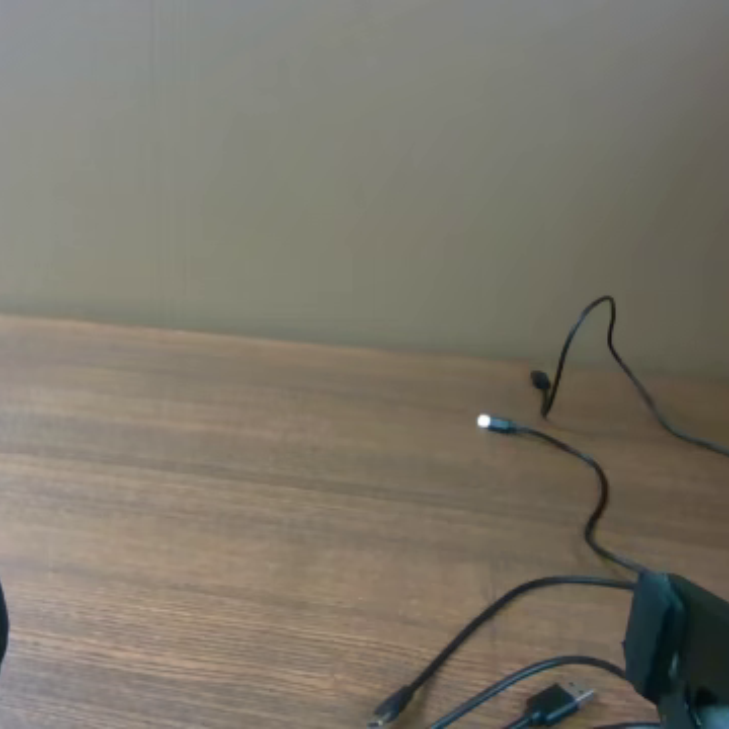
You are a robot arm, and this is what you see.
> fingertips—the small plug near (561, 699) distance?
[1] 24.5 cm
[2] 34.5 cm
[1] 24.5 cm
